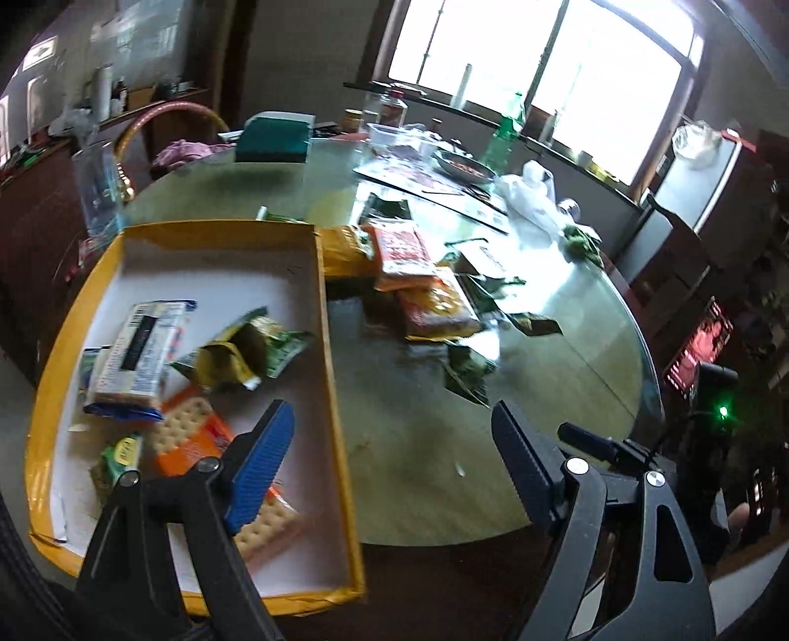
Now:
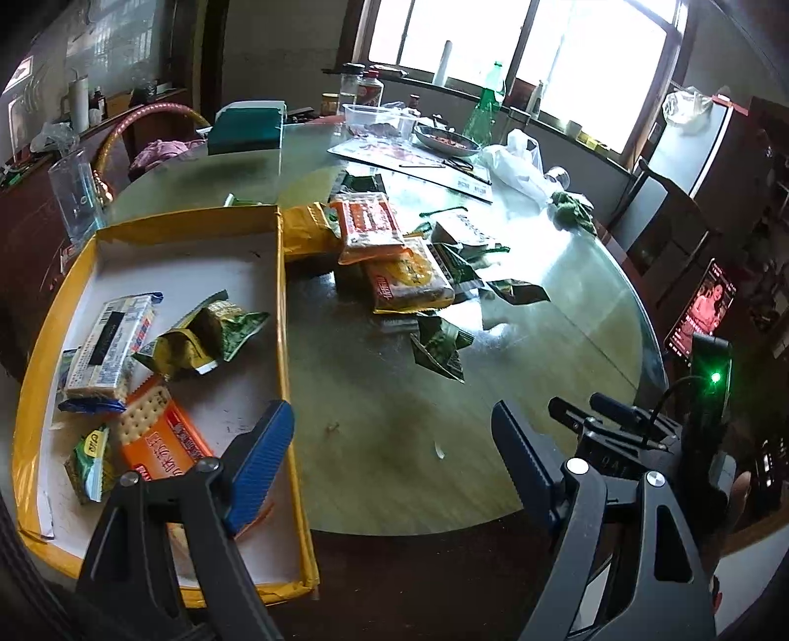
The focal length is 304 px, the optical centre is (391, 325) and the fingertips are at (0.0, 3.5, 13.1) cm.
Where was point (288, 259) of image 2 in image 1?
[325, 280]
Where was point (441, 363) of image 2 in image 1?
[471, 389]
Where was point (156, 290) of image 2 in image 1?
[189, 297]
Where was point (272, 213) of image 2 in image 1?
[310, 232]
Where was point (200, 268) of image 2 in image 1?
[234, 280]
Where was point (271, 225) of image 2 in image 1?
[307, 244]
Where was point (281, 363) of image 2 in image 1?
[330, 385]
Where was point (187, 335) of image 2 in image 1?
[231, 349]
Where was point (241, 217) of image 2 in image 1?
[278, 233]
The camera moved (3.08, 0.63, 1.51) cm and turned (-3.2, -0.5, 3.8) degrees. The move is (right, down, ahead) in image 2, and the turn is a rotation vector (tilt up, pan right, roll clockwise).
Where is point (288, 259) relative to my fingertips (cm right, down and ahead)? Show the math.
Match in image 1: (325, 280)
Lens distortion: too large to triangulate
Estimated depth ≈ 26.9 cm
Right of the camera ≈ -9.7 cm
Down from the camera ≈ -6.2 cm
Offset = (right, down, depth) - fingertips = (-9.7, -6.2, 26.9) - (0.0, 3.5, 13.1) = (-9.7, -9.7, 13.8) cm
Between the fingers? no
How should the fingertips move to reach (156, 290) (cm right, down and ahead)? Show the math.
Match in image 1: (189, 297)
Lens distortion: too large to triangulate
Estimated depth ≈ 21.8 cm
Right of the camera ≈ -21.8 cm
Down from the camera ≈ -3.3 cm
Offset = (right, down, depth) - fingertips = (-21.8, -3.3, 21.8) - (0.0, 3.5, 13.1) = (-21.8, -6.8, 8.7) cm
Between the fingers? no
